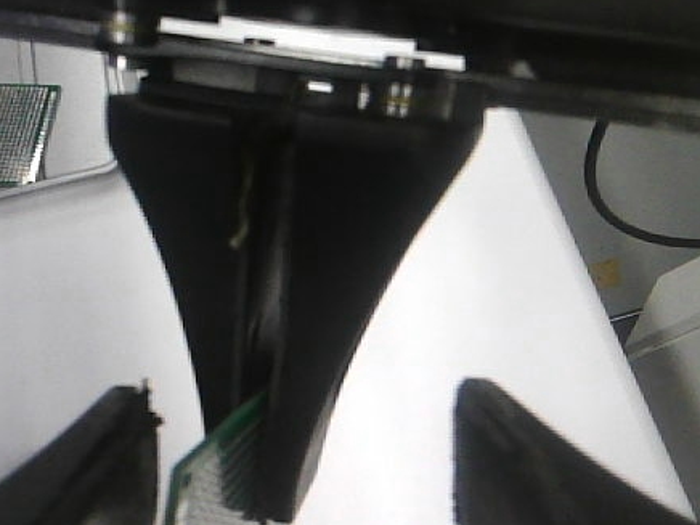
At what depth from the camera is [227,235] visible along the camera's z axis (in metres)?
0.11

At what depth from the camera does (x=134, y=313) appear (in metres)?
0.34

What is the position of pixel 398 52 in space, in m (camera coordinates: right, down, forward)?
(0.006, -0.028, 0.104)

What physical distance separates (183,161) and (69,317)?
26.6cm

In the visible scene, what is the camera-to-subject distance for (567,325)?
0.34 meters

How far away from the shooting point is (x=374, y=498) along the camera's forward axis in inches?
12.20

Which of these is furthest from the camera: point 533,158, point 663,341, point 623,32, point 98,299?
point 663,341

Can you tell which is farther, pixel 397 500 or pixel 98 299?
pixel 98 299

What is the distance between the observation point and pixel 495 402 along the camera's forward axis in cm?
11.8

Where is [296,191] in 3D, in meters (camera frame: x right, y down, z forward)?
(-0.007, -0.009, 0.103)

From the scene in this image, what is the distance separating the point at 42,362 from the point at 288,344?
259 millimetres

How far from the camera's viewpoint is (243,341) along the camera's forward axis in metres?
0.12

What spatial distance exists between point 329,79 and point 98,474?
0.180 feet

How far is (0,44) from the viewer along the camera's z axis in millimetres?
408

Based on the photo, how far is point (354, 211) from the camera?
0.10m

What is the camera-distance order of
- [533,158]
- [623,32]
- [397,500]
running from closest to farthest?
[623,32]
[397,500]
[533,158]

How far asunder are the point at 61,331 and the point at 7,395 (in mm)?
35

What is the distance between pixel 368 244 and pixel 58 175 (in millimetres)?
306

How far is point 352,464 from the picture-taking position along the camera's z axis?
31.6 cm

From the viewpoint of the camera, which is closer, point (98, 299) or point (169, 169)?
point (169, 169)

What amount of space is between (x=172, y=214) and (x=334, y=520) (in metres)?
0.23

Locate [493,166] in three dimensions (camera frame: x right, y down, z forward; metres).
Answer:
(0.066, -0.044, 0.368)
